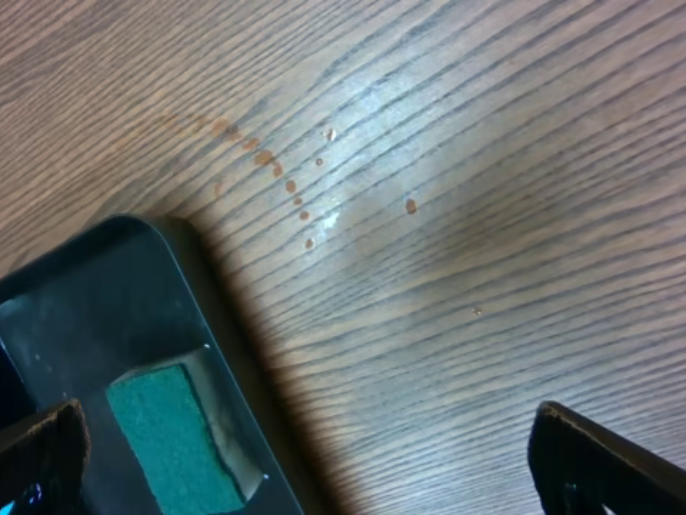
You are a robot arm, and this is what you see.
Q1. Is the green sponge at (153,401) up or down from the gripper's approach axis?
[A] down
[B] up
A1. [A]

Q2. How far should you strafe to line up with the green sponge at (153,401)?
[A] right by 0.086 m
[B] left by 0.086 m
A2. [B]

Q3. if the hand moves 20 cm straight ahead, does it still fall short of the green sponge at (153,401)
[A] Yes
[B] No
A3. [B]

